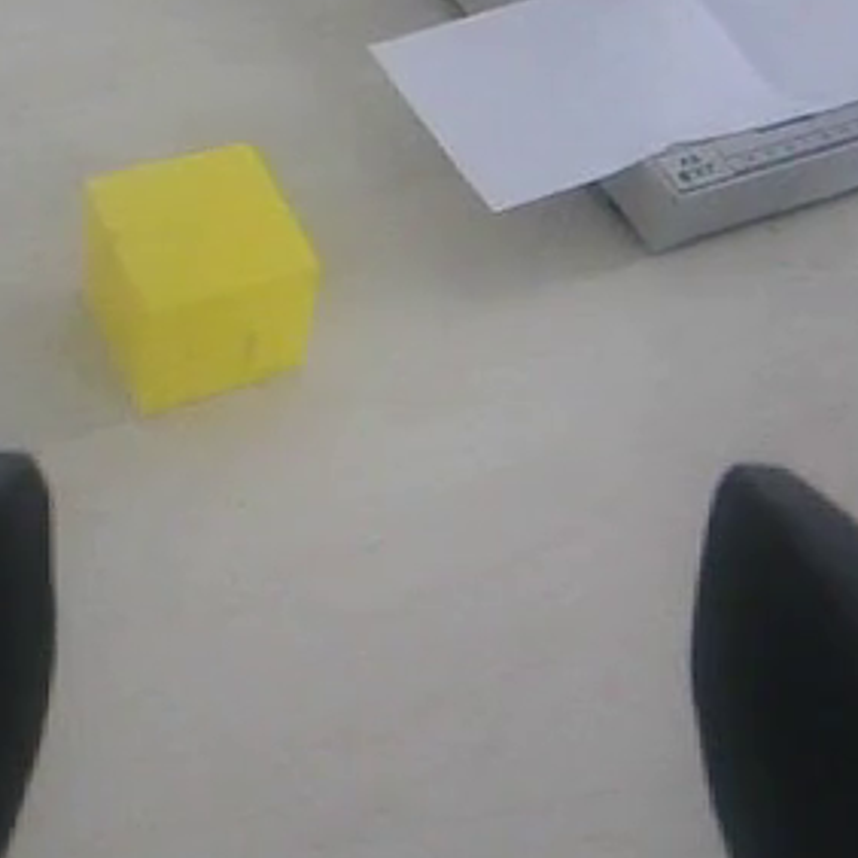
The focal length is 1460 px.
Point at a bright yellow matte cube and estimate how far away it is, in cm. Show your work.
Position in the image: (205, 269)
Edges: (168, 163), (234, 388)
Apparent span = √((234 - 168)² + (388 - 163)²) = 234 px
Real span ≈ 8.1 cm
Depth = focal length · real span / apparent span = 1460 · 8.1 / 234 = 50.5 cm
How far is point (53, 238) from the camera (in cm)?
55.2
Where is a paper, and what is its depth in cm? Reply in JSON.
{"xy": [786, 19], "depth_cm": 65.0}
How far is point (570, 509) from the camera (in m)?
0.51
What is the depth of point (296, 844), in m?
0.42
